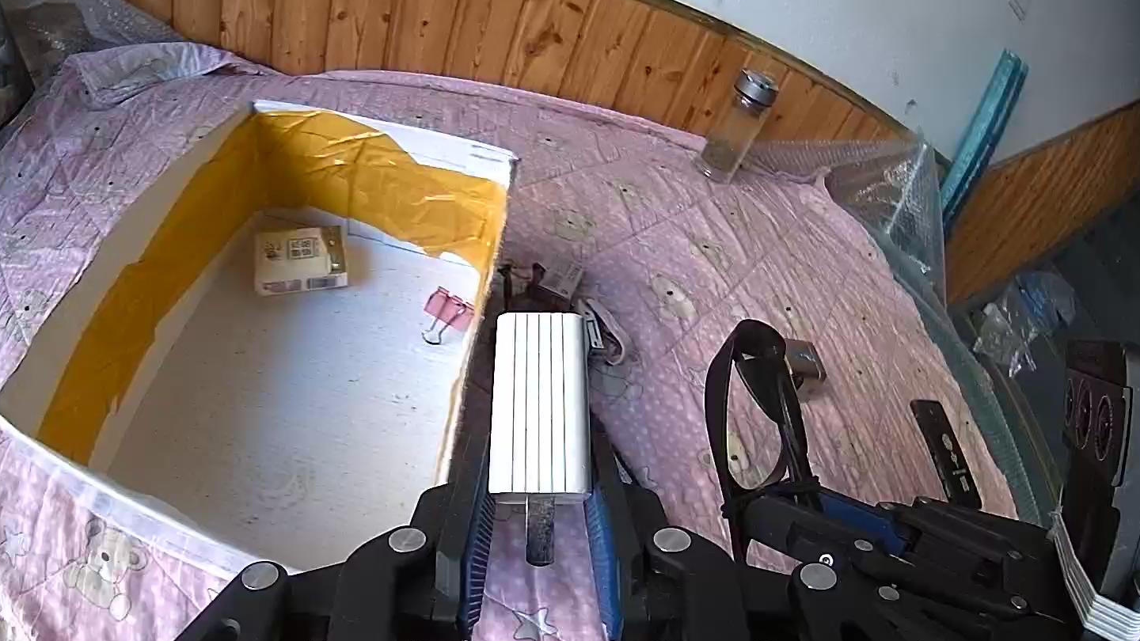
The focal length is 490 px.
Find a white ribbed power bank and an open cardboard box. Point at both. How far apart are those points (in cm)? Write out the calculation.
White ribbed power bank: at (540, 403), depth ≈ 10.2 cm
Open cardboard box: at (142, 292), depth ≈ 24.2 cm
Difference across the image ≈ 26.2 cm
Depth difference = 24.2 - 10.2 = 14.0 cm
Straight-line distance = √(difference across the image² + depth difference²) = √(26.2² + 14.0²) = 29.7 cm
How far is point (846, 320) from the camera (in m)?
0.56
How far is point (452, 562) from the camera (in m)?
0.07
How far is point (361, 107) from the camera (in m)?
0.57
